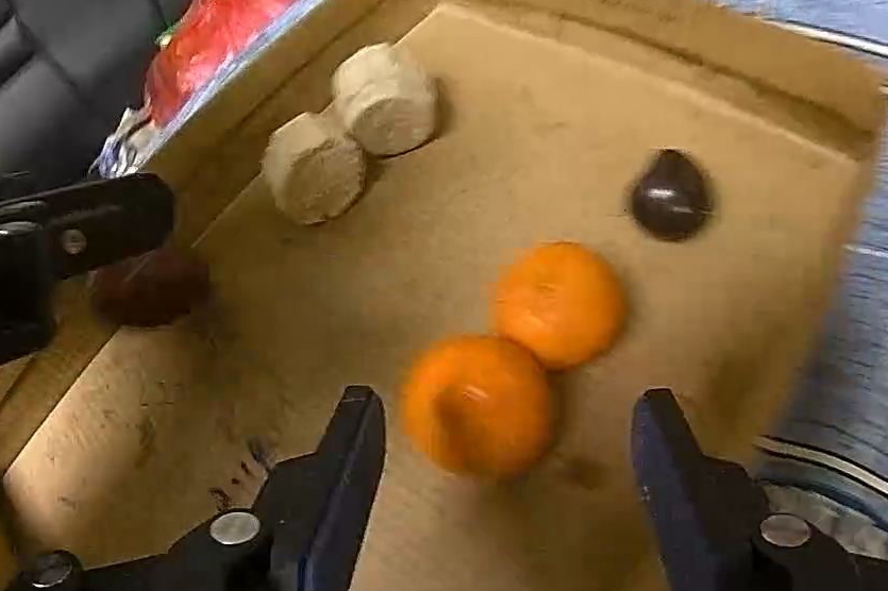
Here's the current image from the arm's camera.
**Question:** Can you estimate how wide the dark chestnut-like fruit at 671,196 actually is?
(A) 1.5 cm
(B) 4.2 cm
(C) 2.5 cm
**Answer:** C

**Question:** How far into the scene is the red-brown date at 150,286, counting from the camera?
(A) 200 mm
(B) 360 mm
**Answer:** A

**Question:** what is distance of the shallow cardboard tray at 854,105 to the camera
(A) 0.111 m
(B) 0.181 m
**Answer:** B

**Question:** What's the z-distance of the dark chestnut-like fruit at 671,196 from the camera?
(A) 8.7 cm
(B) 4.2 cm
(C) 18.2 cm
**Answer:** C

